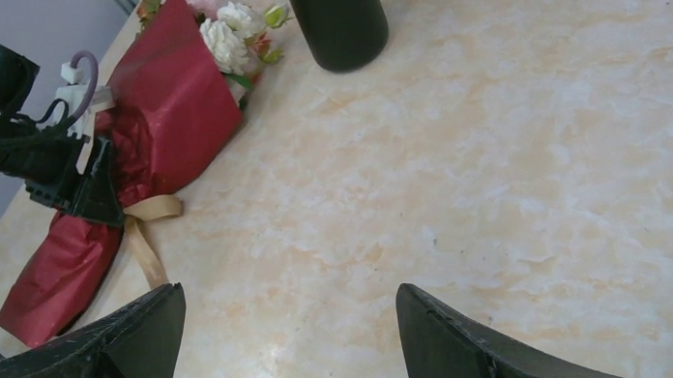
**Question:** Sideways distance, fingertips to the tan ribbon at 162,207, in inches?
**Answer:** Should be 6.4 in to the left.

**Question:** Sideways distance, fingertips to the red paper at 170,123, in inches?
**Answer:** Should be 5.8 in to the left.

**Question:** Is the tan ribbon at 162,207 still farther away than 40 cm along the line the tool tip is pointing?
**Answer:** nope

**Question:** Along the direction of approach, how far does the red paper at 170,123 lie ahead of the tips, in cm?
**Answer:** Around 34.5 cm forward.

